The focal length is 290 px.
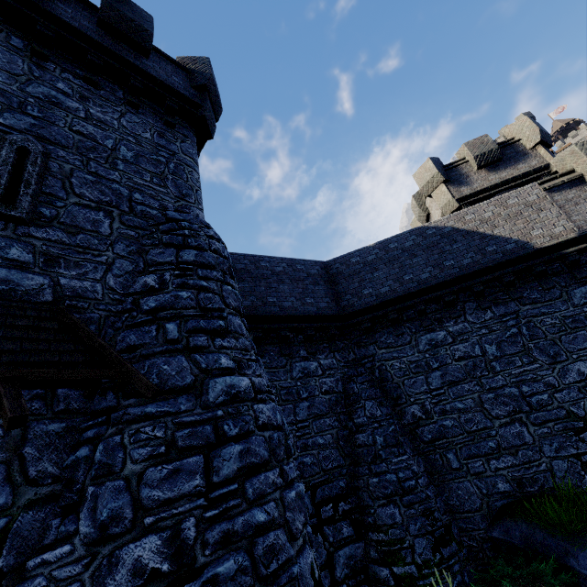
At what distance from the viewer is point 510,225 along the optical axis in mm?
10547

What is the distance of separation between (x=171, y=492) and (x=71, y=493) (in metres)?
1.30

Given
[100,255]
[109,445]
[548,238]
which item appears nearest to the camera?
[109,445]

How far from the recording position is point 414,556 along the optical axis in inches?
277

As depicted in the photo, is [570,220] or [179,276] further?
[570,220]

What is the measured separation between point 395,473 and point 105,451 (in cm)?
740

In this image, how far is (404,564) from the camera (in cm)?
703

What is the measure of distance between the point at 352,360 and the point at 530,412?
542cm

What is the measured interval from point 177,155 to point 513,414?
1258 centimetres

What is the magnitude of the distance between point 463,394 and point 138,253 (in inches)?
401

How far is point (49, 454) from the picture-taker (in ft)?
12.5

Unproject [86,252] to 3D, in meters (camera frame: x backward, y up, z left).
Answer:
(-5.41, 0.75, 3.81)

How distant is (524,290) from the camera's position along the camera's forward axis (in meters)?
10.1

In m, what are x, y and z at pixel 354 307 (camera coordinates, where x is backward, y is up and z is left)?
(-11.23, -0.54, -2.33)

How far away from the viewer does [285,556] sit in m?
4.03

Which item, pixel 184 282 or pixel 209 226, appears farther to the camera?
pixel 209 226

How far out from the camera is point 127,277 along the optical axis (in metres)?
5.69

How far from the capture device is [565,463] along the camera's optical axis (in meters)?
8.09

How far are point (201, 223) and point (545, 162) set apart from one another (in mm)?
18087

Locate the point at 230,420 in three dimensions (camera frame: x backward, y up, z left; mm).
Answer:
(-4570, -1978, 978)

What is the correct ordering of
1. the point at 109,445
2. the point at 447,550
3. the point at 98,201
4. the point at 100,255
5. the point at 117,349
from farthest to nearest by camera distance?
the point at 447,550, the point at 98,201, the point at 100,255, the point at 117,349, the point at 109,445

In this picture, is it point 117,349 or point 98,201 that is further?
point 98,201

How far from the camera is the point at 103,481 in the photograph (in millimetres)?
3715
